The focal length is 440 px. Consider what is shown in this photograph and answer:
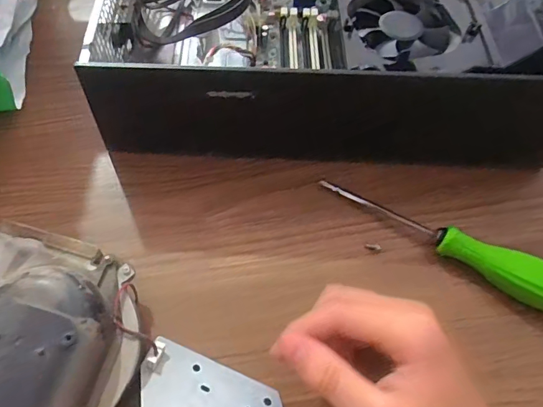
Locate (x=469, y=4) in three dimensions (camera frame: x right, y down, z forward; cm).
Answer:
(16.4, -17.0, 38.1)

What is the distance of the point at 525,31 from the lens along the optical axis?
1.124 ft

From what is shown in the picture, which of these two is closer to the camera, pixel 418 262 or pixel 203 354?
pixel 203 354

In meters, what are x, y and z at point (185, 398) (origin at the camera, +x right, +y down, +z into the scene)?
(-0.054, 0.116, 0.267)

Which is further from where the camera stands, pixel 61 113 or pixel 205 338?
pixel 61 113

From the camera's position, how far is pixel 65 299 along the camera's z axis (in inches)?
9.46

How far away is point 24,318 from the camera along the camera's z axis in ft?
0.750

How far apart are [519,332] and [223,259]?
0.670ft

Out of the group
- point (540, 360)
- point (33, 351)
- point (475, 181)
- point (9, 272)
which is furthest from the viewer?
point (475, 181)

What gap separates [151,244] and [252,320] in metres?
0.093

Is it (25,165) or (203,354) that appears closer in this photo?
(203,354)

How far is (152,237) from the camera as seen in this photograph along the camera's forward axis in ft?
1.076

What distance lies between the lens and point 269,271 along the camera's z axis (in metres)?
0.326

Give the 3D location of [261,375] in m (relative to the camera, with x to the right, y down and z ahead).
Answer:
(-0.009, 0.110, 0.295)

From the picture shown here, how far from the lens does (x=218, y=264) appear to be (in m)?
0.324

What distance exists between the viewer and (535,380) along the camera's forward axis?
314 millimetres

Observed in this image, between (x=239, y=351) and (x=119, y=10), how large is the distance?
11.56 inches

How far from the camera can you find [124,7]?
36.0 cm

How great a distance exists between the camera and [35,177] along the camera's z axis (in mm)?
347

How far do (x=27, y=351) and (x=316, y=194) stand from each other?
8.89 inches

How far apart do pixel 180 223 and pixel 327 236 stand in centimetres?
11.2

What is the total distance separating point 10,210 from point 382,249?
29.0 cm

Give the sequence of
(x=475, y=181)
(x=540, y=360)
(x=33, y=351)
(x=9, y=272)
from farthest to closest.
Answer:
1. (x=475, y=181)
2. (x=540, y=360)
3. (x=9, y=272)
4. (x=33, y=351)
